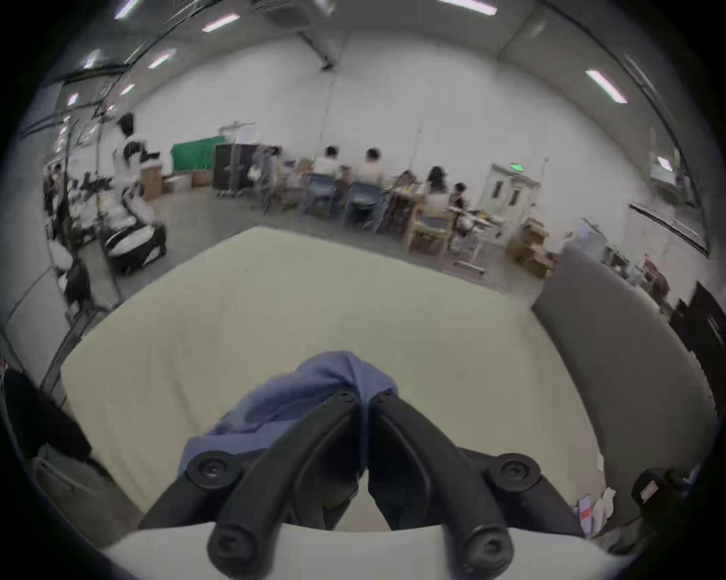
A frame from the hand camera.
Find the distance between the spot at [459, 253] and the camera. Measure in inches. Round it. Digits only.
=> 139
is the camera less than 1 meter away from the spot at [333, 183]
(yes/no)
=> No.
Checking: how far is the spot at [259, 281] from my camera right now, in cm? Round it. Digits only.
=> 84
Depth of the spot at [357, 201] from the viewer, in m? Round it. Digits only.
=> 2.87
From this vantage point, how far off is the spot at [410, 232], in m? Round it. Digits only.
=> 2.84
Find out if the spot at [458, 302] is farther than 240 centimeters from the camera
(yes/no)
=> No.
